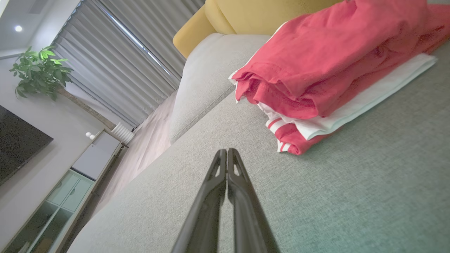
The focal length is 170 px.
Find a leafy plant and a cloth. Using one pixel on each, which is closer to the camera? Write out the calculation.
Leafy plant: pixel (41, 71), depth ≈ 234.0 cm
Cloth: pixel (319, 125), depth ≈ 15.5 cm
Comparison: 15.5 < 234.0
Closer: cloth
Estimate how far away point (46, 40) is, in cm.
280.5
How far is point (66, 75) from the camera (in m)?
2.61
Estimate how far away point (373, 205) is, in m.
0.12
